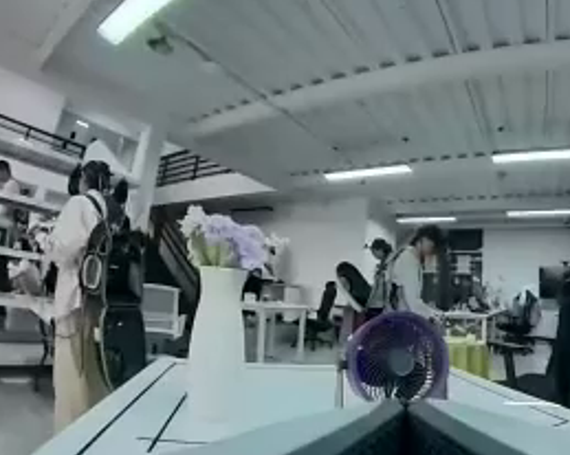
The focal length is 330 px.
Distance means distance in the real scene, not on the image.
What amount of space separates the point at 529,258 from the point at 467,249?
3.126 ft

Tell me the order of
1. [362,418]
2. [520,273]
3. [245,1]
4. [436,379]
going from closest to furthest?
[362,418] → [436,379] → [245,1] → [520,273]

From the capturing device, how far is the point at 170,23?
2.549m

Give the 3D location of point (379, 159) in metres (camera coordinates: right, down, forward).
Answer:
(1.264, -0.960, 4.422)

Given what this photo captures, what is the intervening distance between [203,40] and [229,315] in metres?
2.817

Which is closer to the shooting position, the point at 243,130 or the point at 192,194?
the point at 243,130

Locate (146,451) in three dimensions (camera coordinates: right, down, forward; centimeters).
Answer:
(-18.9, 26.9, 38.1)

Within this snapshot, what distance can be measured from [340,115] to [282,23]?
4.419ft

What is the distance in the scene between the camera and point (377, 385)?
43.6 cm

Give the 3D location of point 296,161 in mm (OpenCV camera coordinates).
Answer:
(140, -965, 4932)

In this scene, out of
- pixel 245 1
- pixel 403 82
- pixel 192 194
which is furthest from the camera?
pixel 192 194

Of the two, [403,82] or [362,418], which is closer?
[362,418]

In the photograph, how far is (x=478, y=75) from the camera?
7.176ft

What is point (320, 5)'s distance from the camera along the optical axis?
7.007 ft

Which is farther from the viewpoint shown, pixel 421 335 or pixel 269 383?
pixel 269 383

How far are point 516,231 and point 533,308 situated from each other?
1201 millimetres

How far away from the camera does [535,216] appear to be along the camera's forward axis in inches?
153.34

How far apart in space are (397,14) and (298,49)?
90.4 cm

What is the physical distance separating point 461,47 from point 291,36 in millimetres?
1342

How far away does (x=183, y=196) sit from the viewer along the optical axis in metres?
5.858

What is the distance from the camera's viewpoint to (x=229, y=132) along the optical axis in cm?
428.4

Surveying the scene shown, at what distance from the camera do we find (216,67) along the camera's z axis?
2749 millimetres

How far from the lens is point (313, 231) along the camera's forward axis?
16.615 feet
